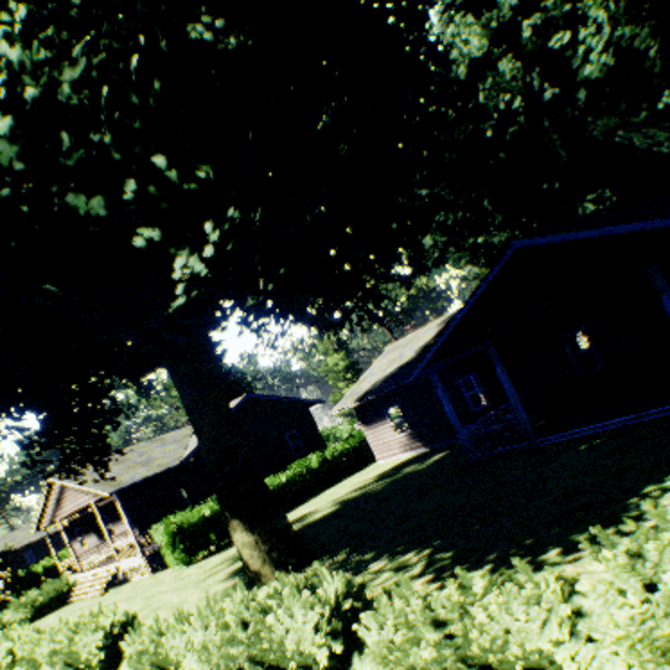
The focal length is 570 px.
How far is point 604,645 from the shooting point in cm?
496

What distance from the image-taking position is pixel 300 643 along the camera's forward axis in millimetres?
7558

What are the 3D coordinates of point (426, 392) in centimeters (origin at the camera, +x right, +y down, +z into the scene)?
(419, 291, 2743)

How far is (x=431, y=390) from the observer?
2718 centimetres

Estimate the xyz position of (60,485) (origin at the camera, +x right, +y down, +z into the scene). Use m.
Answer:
(-15.17, 8.37, 29.46)

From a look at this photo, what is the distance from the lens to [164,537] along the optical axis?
23.8m

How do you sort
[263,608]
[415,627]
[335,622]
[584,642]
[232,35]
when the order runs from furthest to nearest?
[232,35], [263,608], [335,622], [415,627], [584,642]

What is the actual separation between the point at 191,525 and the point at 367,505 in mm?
9001

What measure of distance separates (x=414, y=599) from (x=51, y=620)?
25547mm

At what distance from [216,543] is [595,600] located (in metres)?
22.6

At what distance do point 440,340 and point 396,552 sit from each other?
812 centimetres

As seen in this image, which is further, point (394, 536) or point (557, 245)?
point (557, 245)

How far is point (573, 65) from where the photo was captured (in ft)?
91.2

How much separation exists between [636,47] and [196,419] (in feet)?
86.3

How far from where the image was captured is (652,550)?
519cm

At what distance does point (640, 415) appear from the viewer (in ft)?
52.0

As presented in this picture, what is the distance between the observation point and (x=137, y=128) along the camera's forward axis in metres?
11.0

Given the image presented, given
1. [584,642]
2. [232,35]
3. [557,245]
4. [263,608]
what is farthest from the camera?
[557,245]

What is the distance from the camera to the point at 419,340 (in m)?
31.2

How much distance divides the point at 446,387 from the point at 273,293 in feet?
49.3

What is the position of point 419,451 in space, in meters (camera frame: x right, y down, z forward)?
(4.11, 6.01, 28.66)

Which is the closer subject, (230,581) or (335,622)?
(335,622)

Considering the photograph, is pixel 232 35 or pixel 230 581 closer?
pixel 232 35
